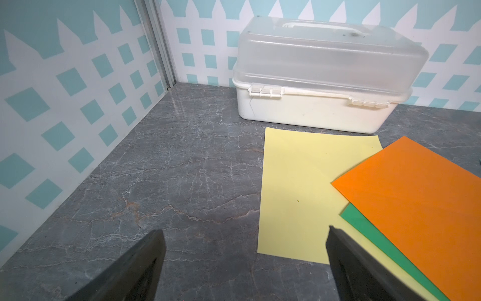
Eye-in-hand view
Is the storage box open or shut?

The storage box is shut, with its lid on.

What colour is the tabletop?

Dark grey

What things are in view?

A white box with a clear lid, and yellow, orange and green sheets, on a dark grey surface with patterned walls around it.

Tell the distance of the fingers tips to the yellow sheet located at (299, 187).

5.8 inches.

